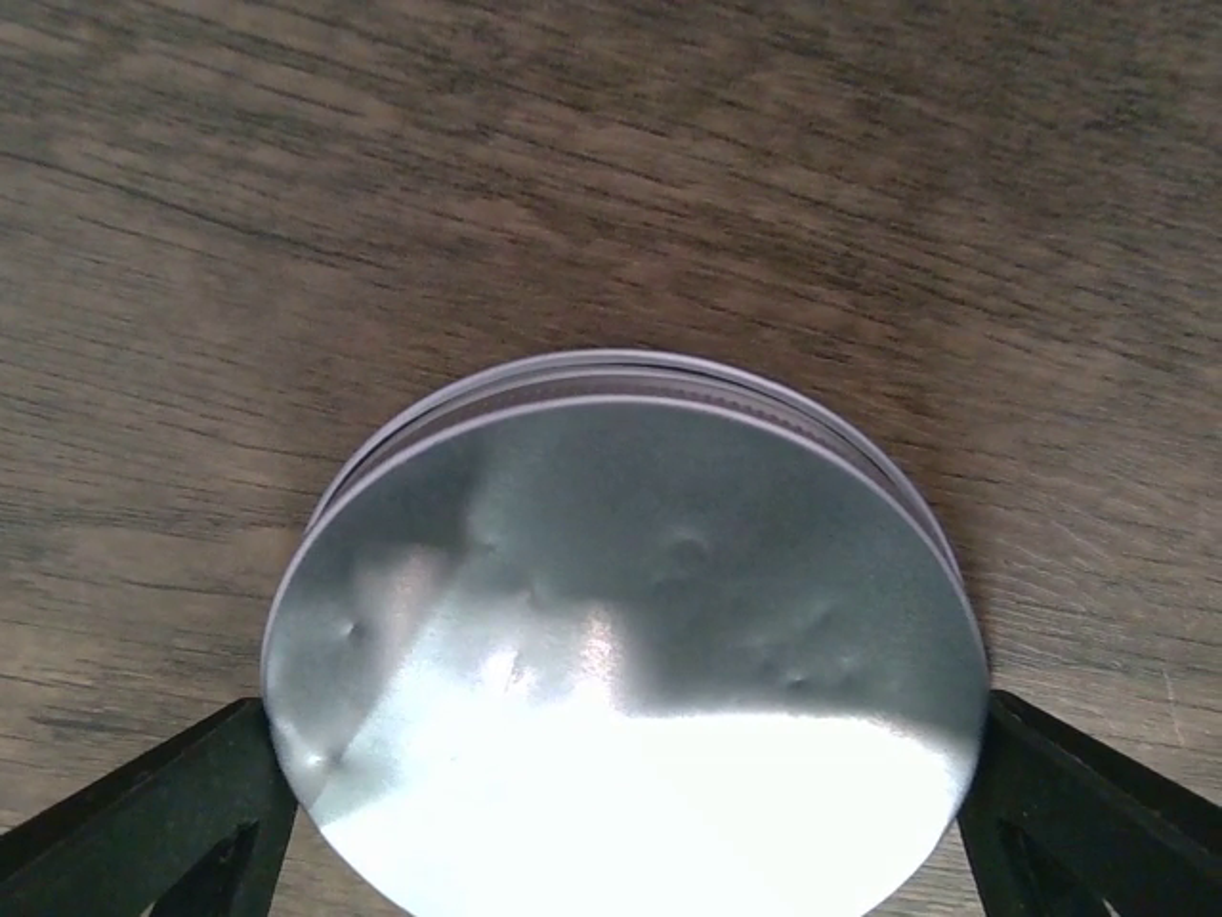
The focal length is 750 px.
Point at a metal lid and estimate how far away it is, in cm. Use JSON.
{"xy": [621, 644], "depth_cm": 7.9}
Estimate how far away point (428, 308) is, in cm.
8.1
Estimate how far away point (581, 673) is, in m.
0.08
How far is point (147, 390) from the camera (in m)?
0.09
